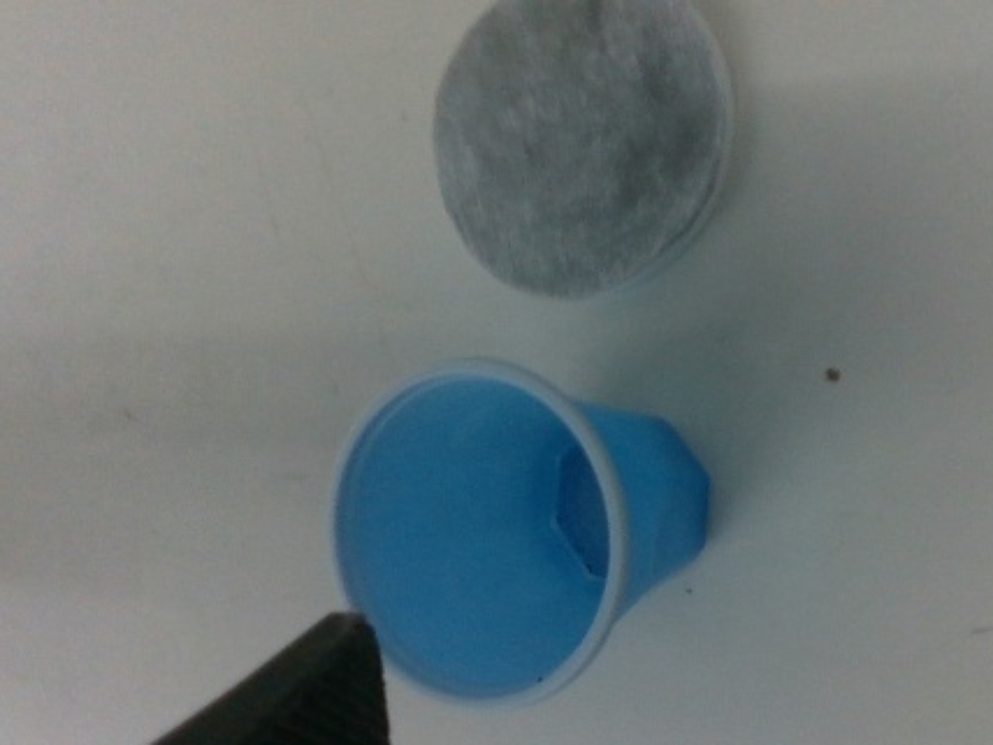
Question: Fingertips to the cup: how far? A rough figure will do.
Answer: roughly 143 mm

